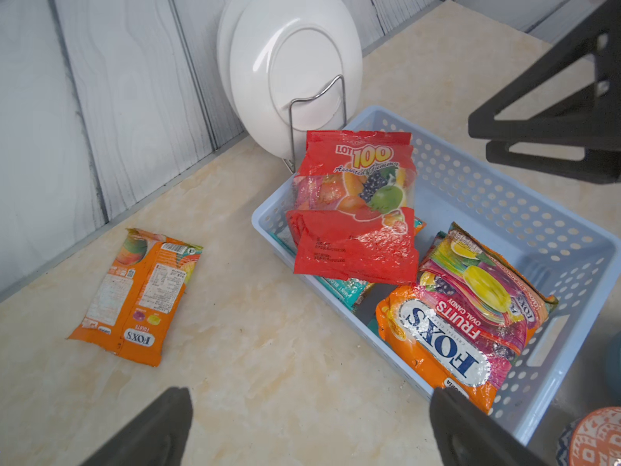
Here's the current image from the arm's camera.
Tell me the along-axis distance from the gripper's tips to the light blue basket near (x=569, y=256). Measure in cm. 20.8cm
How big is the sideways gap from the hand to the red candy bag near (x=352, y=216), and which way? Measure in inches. 2.0in right
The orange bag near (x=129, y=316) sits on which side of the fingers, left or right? Left
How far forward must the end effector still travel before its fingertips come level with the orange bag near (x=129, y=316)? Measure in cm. 21.2cm
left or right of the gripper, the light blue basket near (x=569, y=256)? Right
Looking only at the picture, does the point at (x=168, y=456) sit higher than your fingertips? No
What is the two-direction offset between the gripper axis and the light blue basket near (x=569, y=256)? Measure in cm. 31.8cm right, 6.1cm down
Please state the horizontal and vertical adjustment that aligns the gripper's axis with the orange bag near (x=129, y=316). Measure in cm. 23.5cm left, 15.1cm down
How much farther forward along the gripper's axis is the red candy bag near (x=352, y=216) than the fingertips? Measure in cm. 18.6cm
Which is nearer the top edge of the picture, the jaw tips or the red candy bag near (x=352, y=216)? The red candy bag near (x=352, y=216)
